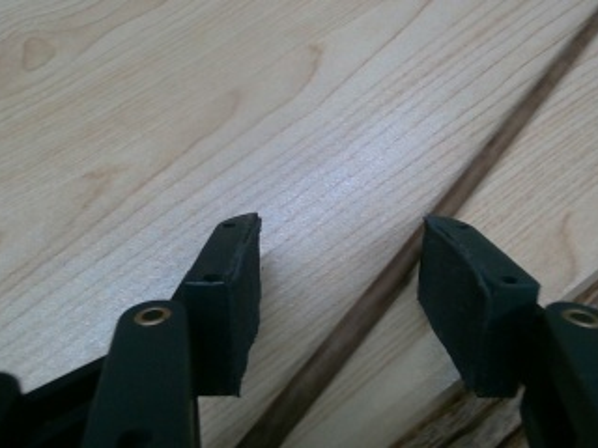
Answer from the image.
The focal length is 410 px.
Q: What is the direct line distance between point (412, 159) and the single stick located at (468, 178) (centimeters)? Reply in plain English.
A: Around 1.8 centimetres.
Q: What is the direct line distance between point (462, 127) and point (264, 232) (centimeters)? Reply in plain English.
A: Around 7.1 centimetres.
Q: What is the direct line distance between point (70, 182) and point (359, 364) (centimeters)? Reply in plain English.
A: Around 9.9 centimetres.
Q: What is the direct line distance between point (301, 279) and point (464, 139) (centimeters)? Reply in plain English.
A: Around 6.8 centimetres.
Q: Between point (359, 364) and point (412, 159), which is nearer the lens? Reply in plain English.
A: Point (359, 364) is nearer.
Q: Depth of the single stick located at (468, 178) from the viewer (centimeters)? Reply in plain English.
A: 12.2 centimetres or so.
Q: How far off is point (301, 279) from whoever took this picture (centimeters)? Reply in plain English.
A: Somewhere near 11.0 centimetres.
